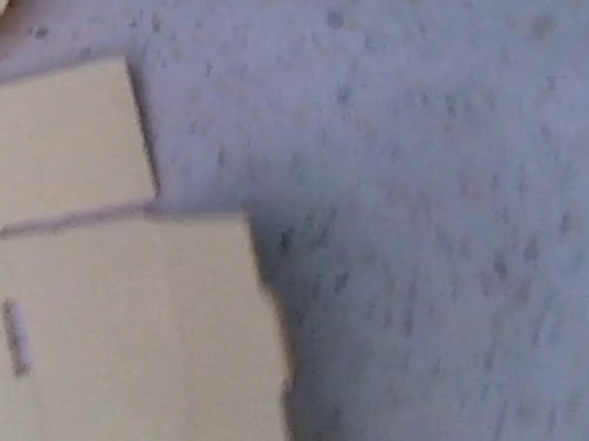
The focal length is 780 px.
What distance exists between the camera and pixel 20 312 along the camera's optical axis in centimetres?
20.1

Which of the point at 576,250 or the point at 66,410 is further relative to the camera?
the point at 66,410

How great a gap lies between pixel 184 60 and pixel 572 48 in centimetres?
8.6

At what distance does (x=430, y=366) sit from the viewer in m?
0.187

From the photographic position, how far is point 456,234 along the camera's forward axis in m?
0.183

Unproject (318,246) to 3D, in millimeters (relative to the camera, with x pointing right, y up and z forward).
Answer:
(5, -6, 188)

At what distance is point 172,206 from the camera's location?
192mm

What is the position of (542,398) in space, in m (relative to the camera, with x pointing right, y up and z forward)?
(0.054, -0.040, 0.184)

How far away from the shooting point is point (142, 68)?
18.9 cm

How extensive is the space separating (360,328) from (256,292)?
0.026 m

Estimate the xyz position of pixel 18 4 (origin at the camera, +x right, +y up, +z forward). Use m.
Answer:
(-0.070, 0.055, 0.192)

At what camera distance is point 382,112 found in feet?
0.598

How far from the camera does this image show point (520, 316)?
18.3cm

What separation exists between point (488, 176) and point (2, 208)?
120 millimetres

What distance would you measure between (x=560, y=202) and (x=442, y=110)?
0.105ft

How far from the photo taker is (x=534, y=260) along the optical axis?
0.595ft

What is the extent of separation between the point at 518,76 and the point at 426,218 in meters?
0.036

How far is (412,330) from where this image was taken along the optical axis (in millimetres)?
187

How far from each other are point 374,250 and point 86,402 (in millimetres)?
85
